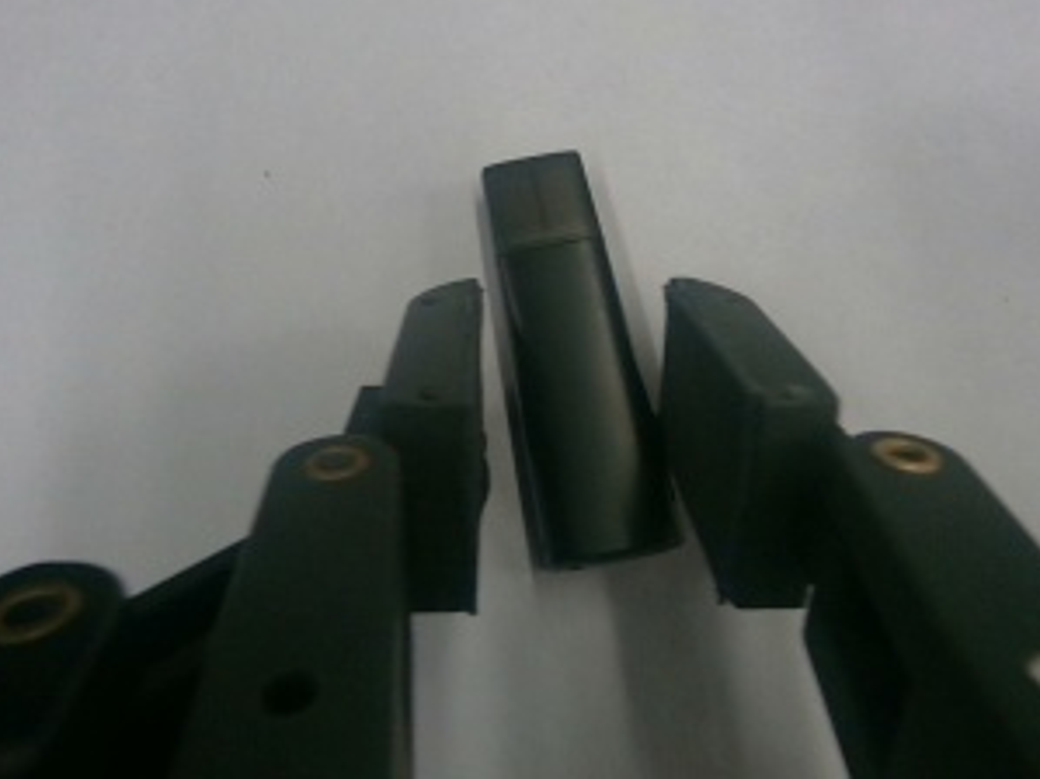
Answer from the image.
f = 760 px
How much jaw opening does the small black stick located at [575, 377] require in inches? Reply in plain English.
Something like 0.7 inches.
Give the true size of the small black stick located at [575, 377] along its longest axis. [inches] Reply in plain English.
Best guess, 2.4 inches.
